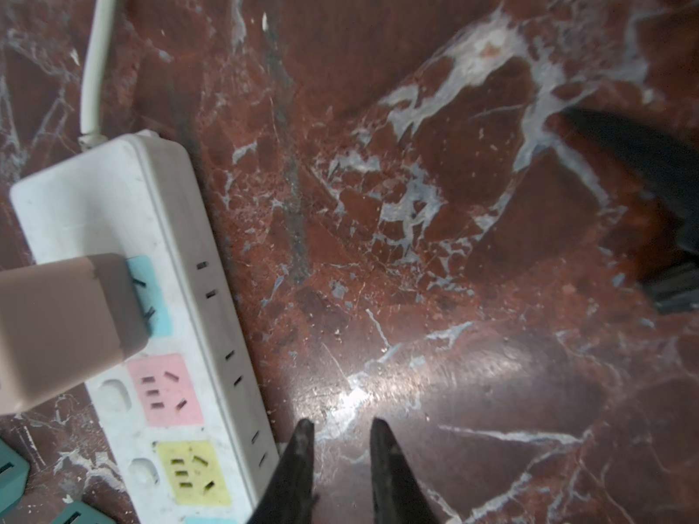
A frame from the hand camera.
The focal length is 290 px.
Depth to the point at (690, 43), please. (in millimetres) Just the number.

99

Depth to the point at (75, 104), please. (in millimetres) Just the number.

146

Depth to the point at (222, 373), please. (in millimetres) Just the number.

133

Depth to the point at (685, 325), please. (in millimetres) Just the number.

115

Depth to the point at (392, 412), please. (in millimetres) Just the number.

147

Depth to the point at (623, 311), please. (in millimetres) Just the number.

118

